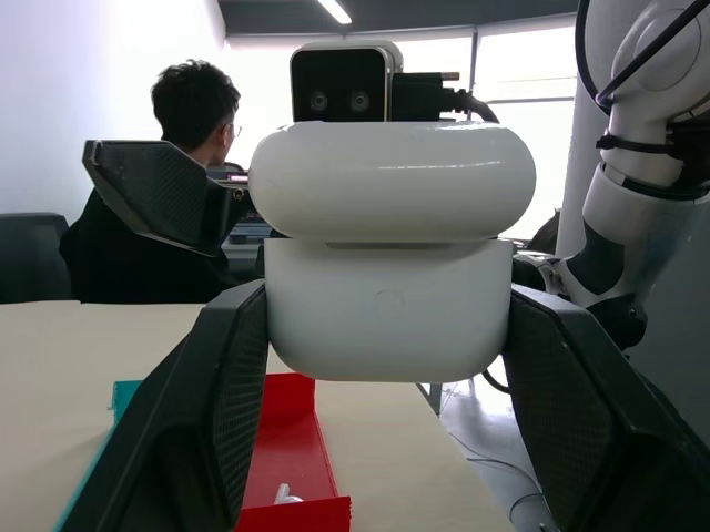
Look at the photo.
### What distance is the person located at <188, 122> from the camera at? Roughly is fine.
89cm

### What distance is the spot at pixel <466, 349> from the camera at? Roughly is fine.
9cm

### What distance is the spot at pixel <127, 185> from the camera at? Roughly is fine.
10cm

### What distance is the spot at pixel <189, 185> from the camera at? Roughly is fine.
13cm

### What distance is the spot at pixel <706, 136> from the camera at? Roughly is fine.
24cm

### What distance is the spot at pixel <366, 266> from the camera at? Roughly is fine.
9cm

